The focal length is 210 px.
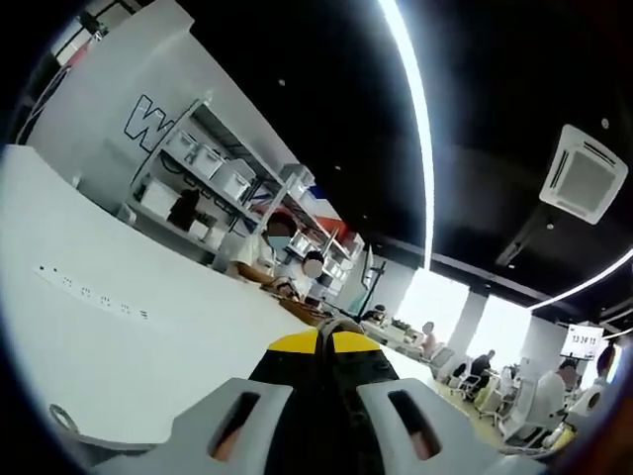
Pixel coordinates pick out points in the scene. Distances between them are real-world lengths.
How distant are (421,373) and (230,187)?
229.0 centimetres

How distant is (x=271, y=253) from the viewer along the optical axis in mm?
1672

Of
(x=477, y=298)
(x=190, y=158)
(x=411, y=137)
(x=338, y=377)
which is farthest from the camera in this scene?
(x=477, y=298)

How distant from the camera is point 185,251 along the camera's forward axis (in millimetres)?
2424

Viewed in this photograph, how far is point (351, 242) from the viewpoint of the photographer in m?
5.046

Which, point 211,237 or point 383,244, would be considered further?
point 383,244

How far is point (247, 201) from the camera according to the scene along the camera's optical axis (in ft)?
8.364

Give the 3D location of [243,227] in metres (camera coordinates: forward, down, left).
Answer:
(2.925, -0.156, 1.112)

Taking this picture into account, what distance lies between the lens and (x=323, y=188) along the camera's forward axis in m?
4.070

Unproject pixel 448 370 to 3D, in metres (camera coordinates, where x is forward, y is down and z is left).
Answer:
(3.883, 3.477, -3.371)

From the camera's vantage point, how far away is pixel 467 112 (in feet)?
4.659

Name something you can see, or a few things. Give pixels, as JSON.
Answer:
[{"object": "white desk", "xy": [119, 336]}]

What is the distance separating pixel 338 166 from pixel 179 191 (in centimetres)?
240.7

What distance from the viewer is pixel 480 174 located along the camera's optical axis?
6.614 feet

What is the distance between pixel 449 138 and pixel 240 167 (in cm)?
235.0

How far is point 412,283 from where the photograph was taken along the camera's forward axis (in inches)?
203.27

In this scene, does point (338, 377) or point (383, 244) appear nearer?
point (338, 377)

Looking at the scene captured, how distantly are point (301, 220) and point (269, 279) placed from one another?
2336mm
